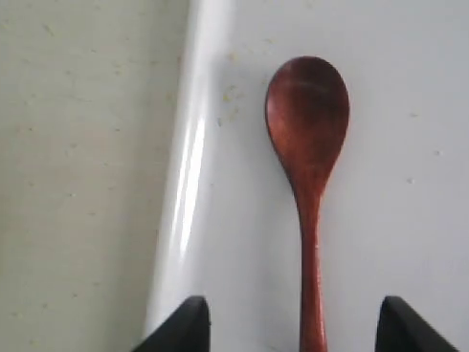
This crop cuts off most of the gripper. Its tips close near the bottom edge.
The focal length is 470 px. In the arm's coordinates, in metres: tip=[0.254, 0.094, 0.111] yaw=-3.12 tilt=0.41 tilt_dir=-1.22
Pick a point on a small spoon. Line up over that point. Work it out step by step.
Small spoon: pixel (311, 239)
Going straight down, the gripper lands at: (325, 278)
Gap right in the image ≈ -0.007 m
Gap up in the image ≈ 0.019 m
Image right, in the arm's axes = (cos(yaw), sin(yaw)) = (cos(-3.12), sin(-3.12)) = (-1.000, -0.022)
Image up, in the arm's axes = (-sin(yaw), cos(yaw)) = (0.022, -1.000)
Move = gap right · image right + gap up · image up = -0.007 · (-1.000, -0.022) + 0.019 · (0.022, -1.000) = (0.007, -0.019) m
Target = tip + move = (0.254, 0.094) + (0.007, -0.019) = (0.261, 0.075) m
Length of the move = √(0.007² + (-0.019)²) = 0.02025 m
Lined up before moving (within 0.02 m)? 0.02025 ≥ 0.02, so no
